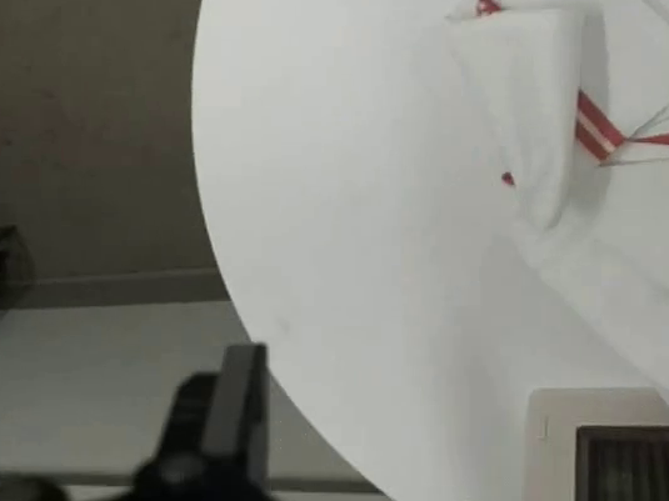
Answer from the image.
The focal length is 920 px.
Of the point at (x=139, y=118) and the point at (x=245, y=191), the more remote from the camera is the point at (x=139, y=118).
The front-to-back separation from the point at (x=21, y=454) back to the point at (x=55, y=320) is 0.32 meters.
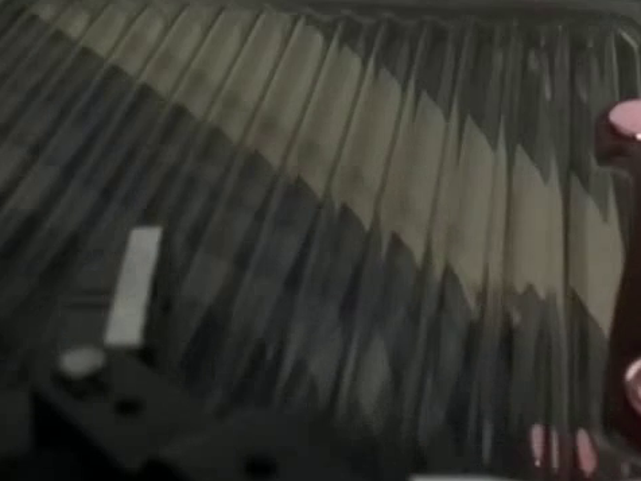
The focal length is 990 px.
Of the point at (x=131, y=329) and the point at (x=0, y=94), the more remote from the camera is the point at (x=0, y=94).
